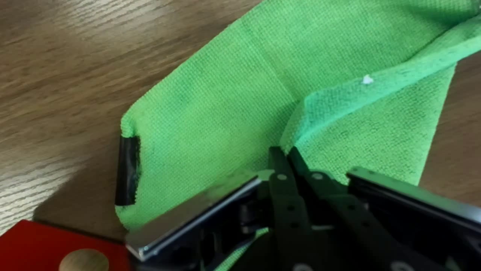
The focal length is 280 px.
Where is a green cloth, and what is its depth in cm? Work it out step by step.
Position in the image: (268, 89)
Opposite edges: (121, 126), (452, 74)
Size in pixels = sqrt((452 - 121)^2 + (126 - 74)^2) = 335 px
Actual size ≈ 21.5 cm
Distance = focal length * actual size / size in pixels = 280 * 21.5 / 335 = 18.0 cm
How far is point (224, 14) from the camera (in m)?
0.168
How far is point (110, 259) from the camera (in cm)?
17.9
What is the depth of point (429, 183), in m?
0.208
